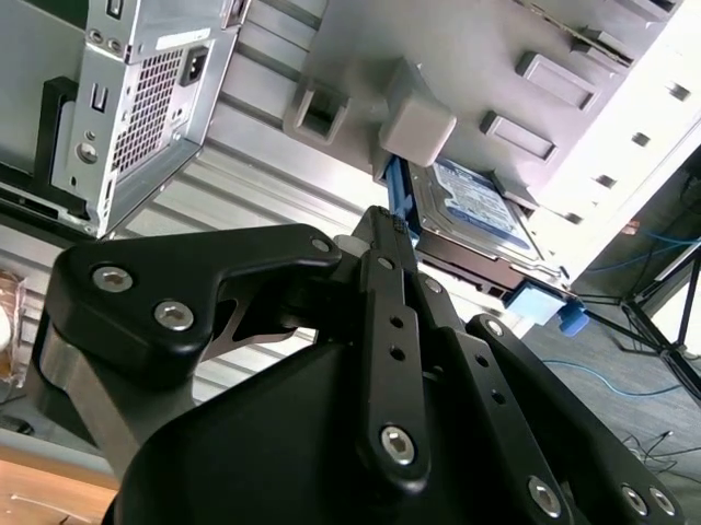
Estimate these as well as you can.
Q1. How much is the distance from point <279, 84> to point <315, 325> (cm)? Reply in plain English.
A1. Point <279, 84> and point <315, 325> sit about 27.2 cm from each other.

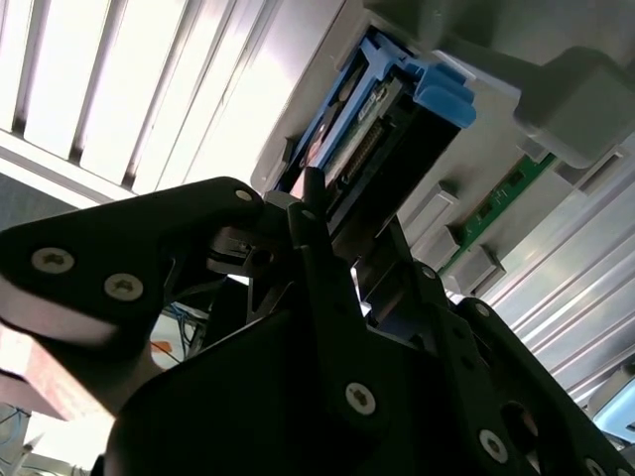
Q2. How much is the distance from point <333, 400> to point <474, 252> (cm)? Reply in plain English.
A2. Point <333, 400> and point <474, 252> sit about 27.7 cm from each other.

